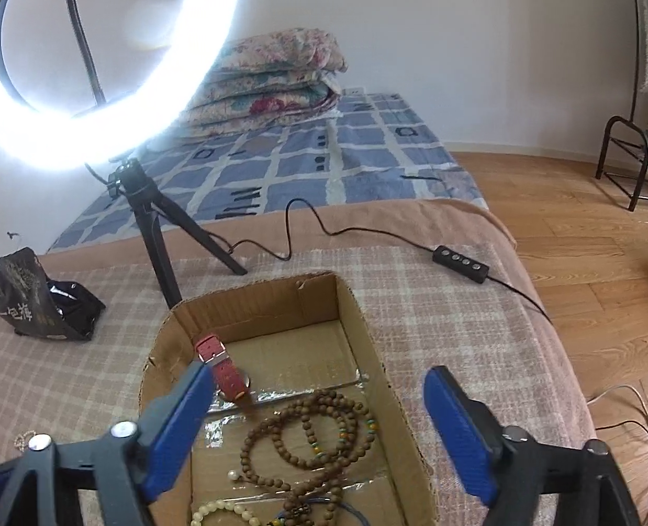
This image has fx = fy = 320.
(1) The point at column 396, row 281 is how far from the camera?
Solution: 35.2 cm.
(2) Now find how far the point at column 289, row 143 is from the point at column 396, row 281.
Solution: 60.4 cm.
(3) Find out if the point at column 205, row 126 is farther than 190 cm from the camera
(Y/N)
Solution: N.
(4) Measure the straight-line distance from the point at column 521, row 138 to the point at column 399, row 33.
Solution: 82.2 cm.
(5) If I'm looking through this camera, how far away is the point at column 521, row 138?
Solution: 138.0 cm.
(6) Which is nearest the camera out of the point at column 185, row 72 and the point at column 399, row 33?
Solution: The point at column 185, row 72.
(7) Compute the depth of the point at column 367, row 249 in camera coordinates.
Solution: 39.9 cm.
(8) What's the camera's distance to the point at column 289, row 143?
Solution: 82.0 cm.
